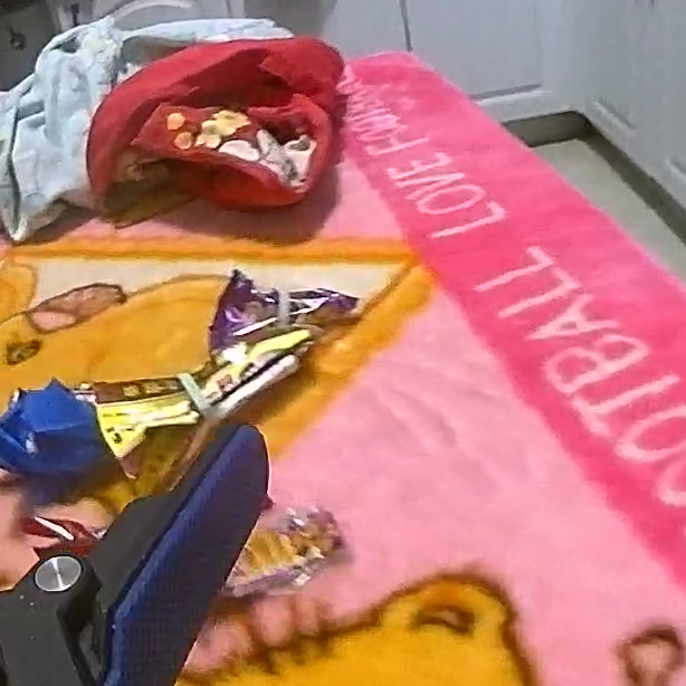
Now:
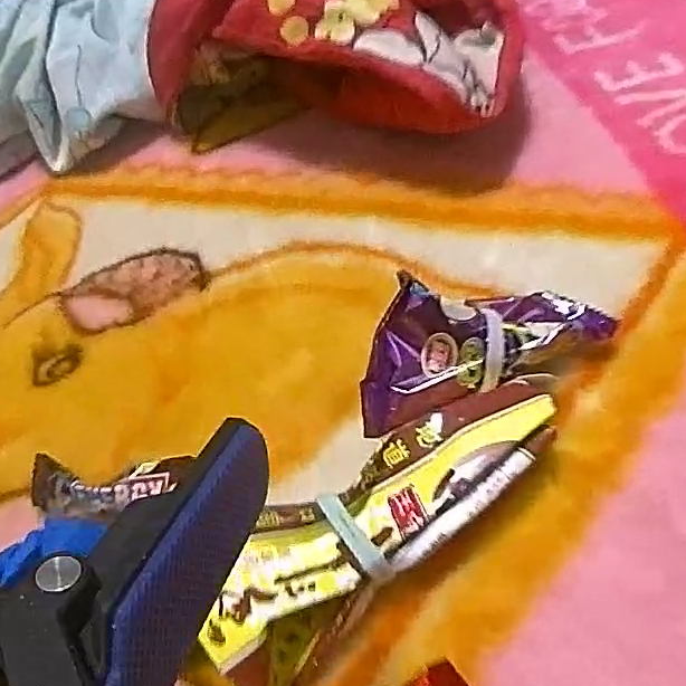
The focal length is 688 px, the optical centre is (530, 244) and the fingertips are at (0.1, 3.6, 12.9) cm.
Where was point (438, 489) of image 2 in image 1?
[242, 372]
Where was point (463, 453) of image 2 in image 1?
[257, 354]
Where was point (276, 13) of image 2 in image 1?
[172, 129]
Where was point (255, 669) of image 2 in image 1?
[137, 464]
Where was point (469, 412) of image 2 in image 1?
[264, 338]
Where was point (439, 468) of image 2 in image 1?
[245, 362]
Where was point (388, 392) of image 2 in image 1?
[224, 334]
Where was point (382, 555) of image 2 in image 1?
[210, 404]
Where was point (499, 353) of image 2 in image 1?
[286, 313]
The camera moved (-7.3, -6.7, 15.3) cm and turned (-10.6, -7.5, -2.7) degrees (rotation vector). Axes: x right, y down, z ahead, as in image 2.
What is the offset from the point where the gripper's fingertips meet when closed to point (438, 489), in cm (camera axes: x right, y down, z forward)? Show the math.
Same point in image 1: (242, 372)
Lens distortion: noticeable, but triangulation still works here
Corrected for the turn = (242, 372) rotated by (10.6, 7.5, 2.7) degrees = (344, 230)
Disparity in y = 230 - 489 = -259 px
Pixels from centre = 230 - 244 = -14 px
Depth = (focal length · move down - pixels from centre · move ahead) / disparity = (688 · (-6.7) - (-14) · 15.3) / (-259) = (-4609.6 - (-214.2)) / (-259) = -4395.4 / (-259) = 17.0 cm
Right of the camera ≈ -2.4 cm
Down from the camera ≈ 6.4 cm
From the fingertips = (right, down, depth) - fingertips = (-2.4, 6.4, 17.0) - (0.1, 3.6, 12.9) = (-2.5, 2.8, 4.1) cm
Between the fingers? no
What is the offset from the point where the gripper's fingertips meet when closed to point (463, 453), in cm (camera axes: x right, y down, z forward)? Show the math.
Same point in image 1: (257, 354)
Lens distortion: noticeable, but triangulation still works here
Corrected for the turn = (257, 354) rotated by (10.6, 7.5, 2.7) degrees = (357, 214)
Disparity in y = 214 - 453 = -239 px
Pixels from centre = 214 - 244 = -30 px
Depth = (focal length · move down - pixels from centre · move ahead) / disparity = (688 · (-6.7) - (-30) · 15.3) / (-239) = (-4609.6 - (-459)) / (-239) = -4150.6 / (-239) = 17.4 cm
Right of the camera ≈ -1.8 cm
Down from the camera ≈ 5.5 cm
From the fingertips = (right, down, depth) - fingertips = (-1.8, 5.5, 17.4) - (0.1, 3.6, 12.9) = (-1.9, 1.9, 4.5) cm
Between the fingers? no
